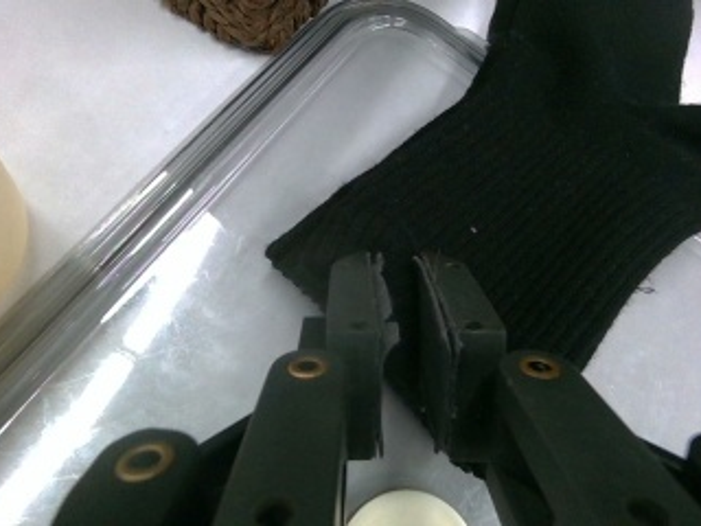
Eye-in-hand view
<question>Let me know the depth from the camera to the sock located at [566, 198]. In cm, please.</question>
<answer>13.2</answer>
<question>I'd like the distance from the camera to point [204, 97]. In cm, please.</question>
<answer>13.6</answer>
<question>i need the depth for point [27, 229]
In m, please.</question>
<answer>0.111</answer>
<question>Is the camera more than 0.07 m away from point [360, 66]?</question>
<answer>yes</answer>
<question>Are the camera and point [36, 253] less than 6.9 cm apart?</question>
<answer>no</answer>
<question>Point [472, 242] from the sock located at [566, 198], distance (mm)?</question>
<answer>37</answer>
